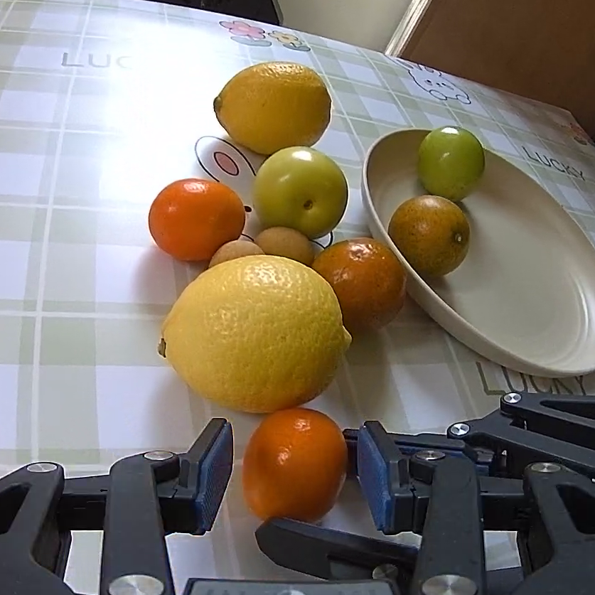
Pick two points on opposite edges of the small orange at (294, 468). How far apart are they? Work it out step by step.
Actual size ≈ 3.5 cm
Endpoints: (292, 518), (297, 408)
Size in pixels = √((297 - 292)² + (518 - 408)²) = 110 px
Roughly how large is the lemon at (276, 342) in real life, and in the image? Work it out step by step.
Actual size ≈ 5.7 cm
Endpoints: (180, 294), (335, 372)
Size in pixels = √((335 - 180)² + (372 - 294)²) = 174 px
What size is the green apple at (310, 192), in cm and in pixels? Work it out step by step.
Actual size ≈ 4.4 cm
Endpoints: (254, 180), (347, 201)
Size in pixels = √((347 - 254)² + (201 - 180)²) = 95 px
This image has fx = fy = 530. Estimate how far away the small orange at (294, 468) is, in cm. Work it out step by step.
Depth = focal length × actual size / size in pixels = 530 × 3.5 / 110 = 16.9 cm
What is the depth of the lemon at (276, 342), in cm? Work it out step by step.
Depth = focal length × actual size / size in pixels = 530 × 5.7 / 174 = 17.4 cm
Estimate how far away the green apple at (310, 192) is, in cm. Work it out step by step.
Depth = focal length × actual size / size in pixels = 530 × 4.4 / 95 = 24.5 cm
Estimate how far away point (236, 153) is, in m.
0.29
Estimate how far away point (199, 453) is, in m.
0.12
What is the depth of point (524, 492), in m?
0.09
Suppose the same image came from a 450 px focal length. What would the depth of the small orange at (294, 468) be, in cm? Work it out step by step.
Depth = focal length × actual size / size in pixels = 450 × 3.5 / 110 = 14.3 cm
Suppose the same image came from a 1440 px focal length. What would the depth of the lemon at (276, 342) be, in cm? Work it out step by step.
Depth = focal length × actual size / size in pixels = 1440 × 5.7 / 174 = 47.2 cm
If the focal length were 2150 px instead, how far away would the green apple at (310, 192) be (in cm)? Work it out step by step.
Depth = focal length × actual size / size in pixels = 2150 × 4.4 / 95 = 99.6 cm
